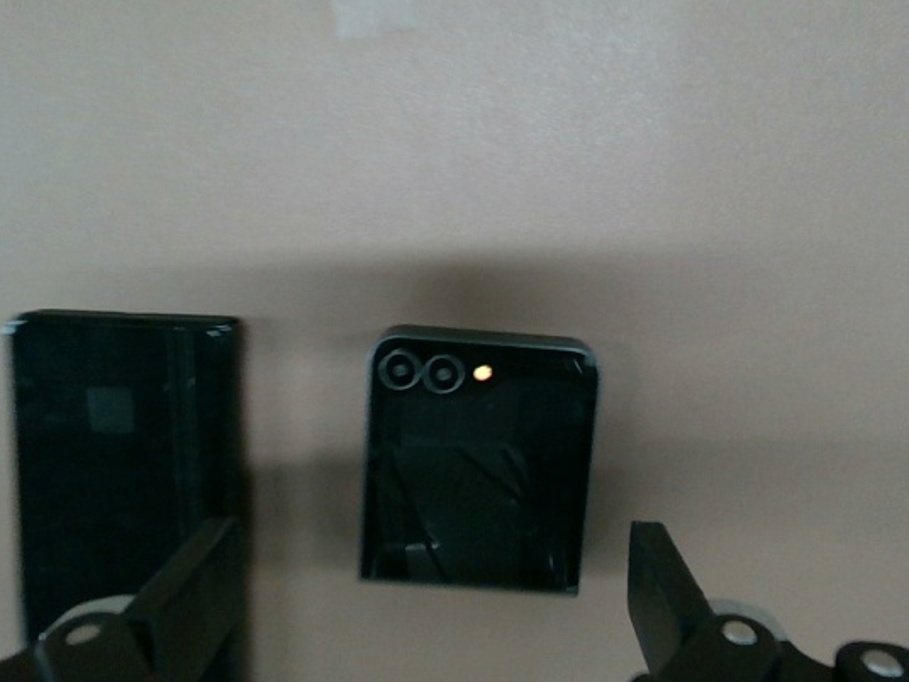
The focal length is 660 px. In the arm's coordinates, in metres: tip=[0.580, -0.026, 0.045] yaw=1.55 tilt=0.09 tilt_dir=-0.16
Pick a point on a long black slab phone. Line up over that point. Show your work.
Long black slab phone: at (128, 465)
Going straight down, the gripper lands at: (446, 468)
Gap right in the image: about -0.103 m
Gap up in the image: about -0.001 m
Image right, in the arm's axes = (cos(yaw), sin(yaw)) = (cos(1.55), sin(1.55)) = (0.021, 1.000)
Image up, in the arm's axes = (-sin(yaw), cos(yaw)) = (-1.000, 0.021)
Move = gap right * image right + gap up * image up = -0.103 * (0.021, 1.000) + (-0.001) * (-1.000, 0.021) = (-0.001, -0.103) m
New position = tip + move = (0.580, -0.026) + (-0.001, -0.103) = (0.579, -0.129) m
Distance to move = sqrt((-0.001)^2 + (-0.103)^2) = 0.103 m
Lined up to begin with (within 0.02 m)? 0.103 >= 0.02, so no
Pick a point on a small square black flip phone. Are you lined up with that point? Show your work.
Small square black flip phone: at (477, 458)
Going straight down, the gripper lands at: (446, 468)
Gap right in the image: about 0.010 m
Gap up in the image: about 0.002 m
Image right, in the arm's axes = (cos(yaw), sin(yaw)) = (cos(1.55), sin(1.55)) = (0.021, 1.000)
Image up, in the arm's axes = (-sin(yaw), cos(yaw)) = (-1.000, 0.021)
Move = gap right * image right + gap up * image up = 0.010 * (0.021, 1.000) + 0.002 * (-1.000, 0.021) = (-0.002, 0.010) m
New position = tip + move = (0.580, -0.026) + (-0.002, 0.010) = (0.578, -0.016) m
Distance to move = sqrt((-0.002)^2 + 0.010^2) = 0.010 m
Lined up (within 0.02 m)? 0.010 < 0.02, so yes
